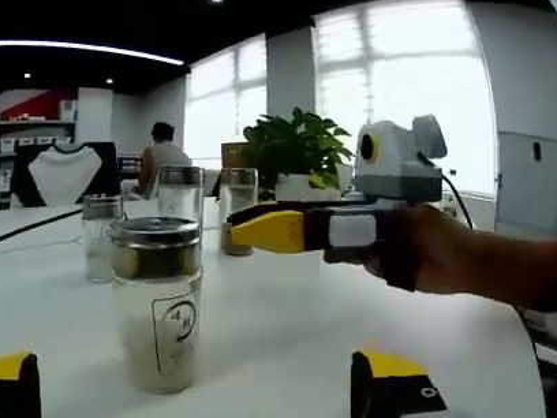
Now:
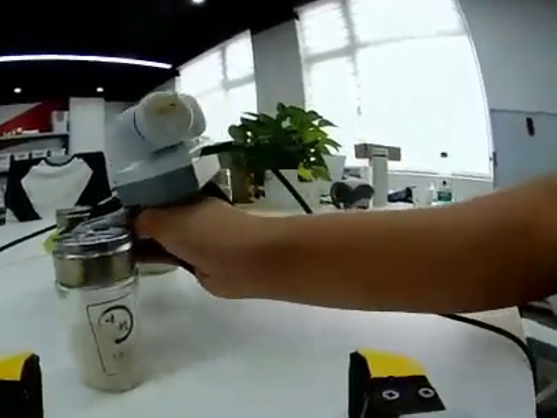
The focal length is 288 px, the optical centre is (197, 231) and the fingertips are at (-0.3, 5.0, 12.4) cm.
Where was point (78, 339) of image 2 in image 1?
[132, 335]
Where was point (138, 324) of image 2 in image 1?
[198, 322]
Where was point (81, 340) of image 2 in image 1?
[136, 337]
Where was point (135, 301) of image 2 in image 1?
[199, 297]
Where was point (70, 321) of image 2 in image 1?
[124, 315]
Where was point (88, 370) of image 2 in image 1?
[140, 369]
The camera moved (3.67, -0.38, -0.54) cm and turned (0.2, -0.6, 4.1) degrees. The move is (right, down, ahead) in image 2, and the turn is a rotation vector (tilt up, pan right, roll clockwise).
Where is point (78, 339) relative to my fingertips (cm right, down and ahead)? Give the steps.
Same point in image 1: (132, 335)
Lens distortion: too large to triangulate
Estimated depth ≈ 13.4 cm
Right of the camera ≈ -6.2 cm
Down from the camera ≈ 5.7 cm
Offset = (right, down, depth) - fingertips = (-6.2, 5.7, 13.4) - (-0.3, 5.0, 12.4) = (-5.9, 0.7, 1.0) cm
Would closing now pinch that exact spot? no
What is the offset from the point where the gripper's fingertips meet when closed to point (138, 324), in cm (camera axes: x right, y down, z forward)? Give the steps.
Same point in image 1: (198, 322)
Lens distortion: small
With the camera's turn undone = (198, 322) rotated by (-0.2, 0.6, -4.1) degrees = (208, 323)
Disparity in x = 208 - 138 = 70 px
Pixels from centre = 208 - 197 = 11 px
Depth = (focal length × move right - pixels from centre × move ahead) / disparity = (288 × 3.67 - 11 × (-0.54)) / 70 = (1056.96 - (-5.94)) / 70 = 1062.9 / 70 = 15.2 cm
Right of the camera ≈ -3.3 cm
Down from the camera ≈ 5.2 cm
Offset = (right, down, depth) - fingertips = (-3.3, 5.2, 15.2) - (-0.3, 5.0, 12.4) = (-3.0, 0.2, 2.8) cm
Would closing now pinch that exact spot? no
